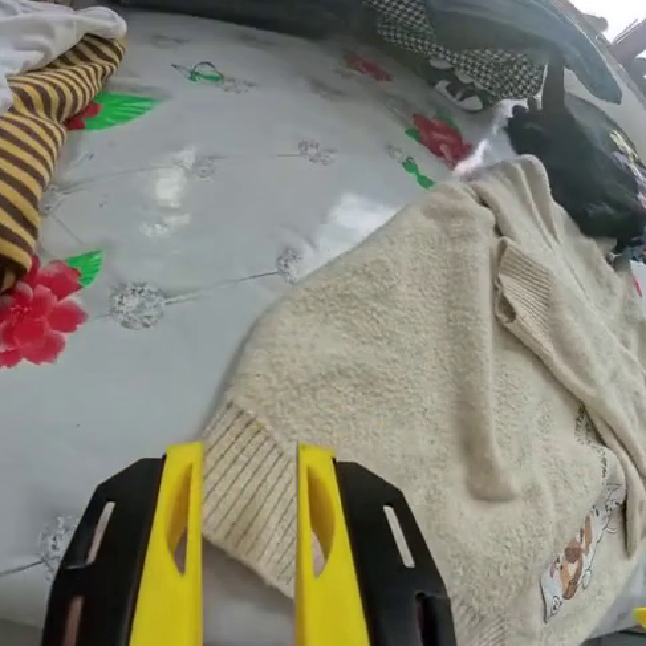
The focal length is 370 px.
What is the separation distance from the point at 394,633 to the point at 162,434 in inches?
6.88

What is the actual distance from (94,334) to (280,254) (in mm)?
148

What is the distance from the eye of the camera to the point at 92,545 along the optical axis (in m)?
0.06

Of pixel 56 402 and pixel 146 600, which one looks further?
pixel 56 402

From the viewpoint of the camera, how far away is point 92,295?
0.21m

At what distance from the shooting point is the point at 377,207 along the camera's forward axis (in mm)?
374

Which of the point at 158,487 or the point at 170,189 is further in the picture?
the point at 170,189

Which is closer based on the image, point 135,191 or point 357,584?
point 357,584

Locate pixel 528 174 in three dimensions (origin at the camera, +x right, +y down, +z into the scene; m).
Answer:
(0.297, -0.232, 0.506)

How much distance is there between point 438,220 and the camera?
1.178ft

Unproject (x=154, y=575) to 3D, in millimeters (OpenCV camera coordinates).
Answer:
(-35, 51, 60)

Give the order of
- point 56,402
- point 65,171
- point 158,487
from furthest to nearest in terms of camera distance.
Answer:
point 65,171
point 56,402
point 158,487

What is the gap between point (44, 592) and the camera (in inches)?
4.89

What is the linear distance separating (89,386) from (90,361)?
0.053 ft

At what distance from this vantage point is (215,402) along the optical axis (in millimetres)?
215

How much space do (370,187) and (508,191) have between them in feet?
0.72

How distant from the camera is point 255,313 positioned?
10.15 inches

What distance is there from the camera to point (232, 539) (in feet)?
0.52

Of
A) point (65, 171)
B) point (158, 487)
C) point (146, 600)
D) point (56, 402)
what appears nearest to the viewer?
point (146, 600)

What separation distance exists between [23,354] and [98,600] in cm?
19.0

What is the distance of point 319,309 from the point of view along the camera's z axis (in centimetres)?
25.9

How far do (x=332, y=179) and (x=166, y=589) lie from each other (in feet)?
1.20

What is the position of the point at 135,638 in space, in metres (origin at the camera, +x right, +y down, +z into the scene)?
(-0.033, 0.056, 0.045)
